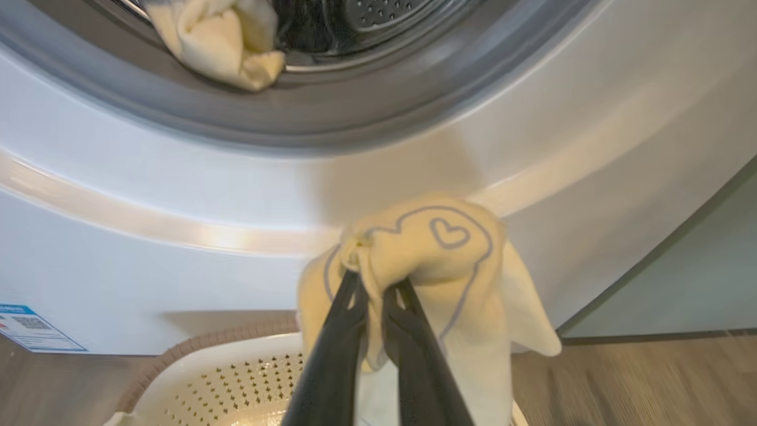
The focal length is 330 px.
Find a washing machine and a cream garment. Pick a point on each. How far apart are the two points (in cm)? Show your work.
Washing machine: pixel (572, 102), depth ~ 18.0 cm
Cream garment: pixel (214, 21), depth ~ 19.1 cm
Difference in the image plane ~ 20.9 cm
Depth difference = 19.1 - 18.0 = 1.1 cm
Total distance = sqrt(difference in the image plane**2 + depth difference**2) = sqrt(20.9**2 + 1.1**2) = 20.9 cm
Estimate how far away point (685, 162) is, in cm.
20.7
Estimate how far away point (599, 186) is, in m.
0.217
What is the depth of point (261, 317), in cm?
32.6
